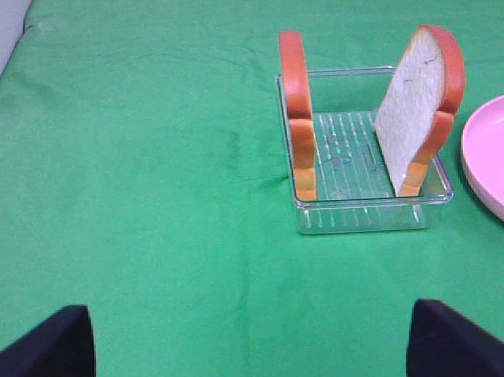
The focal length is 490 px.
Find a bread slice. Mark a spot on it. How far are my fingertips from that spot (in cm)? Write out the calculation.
Where the fingertips would meet: at (249, 336), depth ≈ 12.1 cm
Bread slice: at (419, 106), depth ≈ 42.7 cm
Forward = object depth − fingertip depth = 42.7 − 12.1 = 30.6 cm
Right of the fingertips ≈ 14.6 cm
Down from the fingertips ≈ -11.8 cm
Total distance = √(forward² + right² + down²) = √(30.6² + 14.6² + (-11.8)²) = 35.9 cm
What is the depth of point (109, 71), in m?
0.614
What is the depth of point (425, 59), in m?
0.421
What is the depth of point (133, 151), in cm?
51.9
